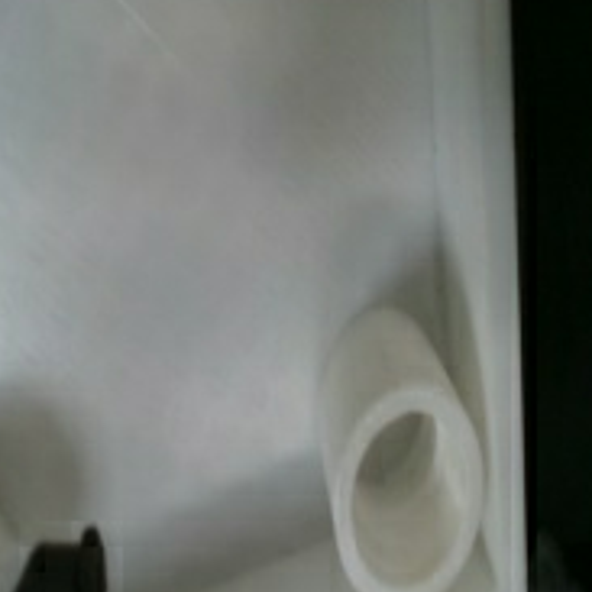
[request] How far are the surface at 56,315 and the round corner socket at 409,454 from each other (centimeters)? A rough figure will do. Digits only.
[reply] 10
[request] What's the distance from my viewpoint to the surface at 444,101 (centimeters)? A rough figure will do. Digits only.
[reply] 12
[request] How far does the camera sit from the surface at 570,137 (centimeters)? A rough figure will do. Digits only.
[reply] 13
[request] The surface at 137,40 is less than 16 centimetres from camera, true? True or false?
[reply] true
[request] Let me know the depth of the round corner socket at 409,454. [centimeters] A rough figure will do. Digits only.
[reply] 14
